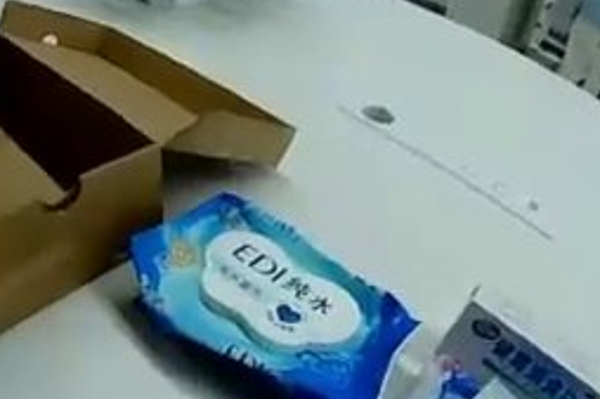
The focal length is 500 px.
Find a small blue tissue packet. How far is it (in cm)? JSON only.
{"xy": [232, 282], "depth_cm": 30.7}
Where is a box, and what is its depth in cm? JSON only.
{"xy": [43, 128], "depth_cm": 42.9}
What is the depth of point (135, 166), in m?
0.31
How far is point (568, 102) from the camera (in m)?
0.73
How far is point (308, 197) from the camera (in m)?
0.44
